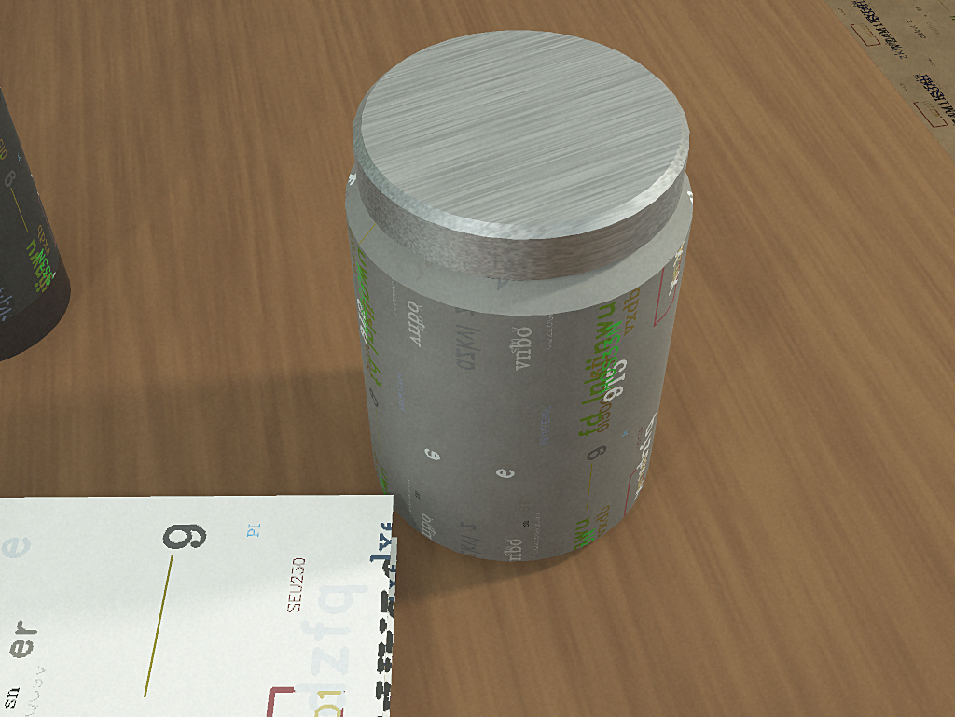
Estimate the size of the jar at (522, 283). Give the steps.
True size ≈ 13.2 cm
Endpoints: (511, 31), (535, 559)
Apparent size = √((535 − 511)² + (559 − 31)²) = 529 px
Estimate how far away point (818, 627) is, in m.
0.302
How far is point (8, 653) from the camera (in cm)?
27.5
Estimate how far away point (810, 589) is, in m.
0.309
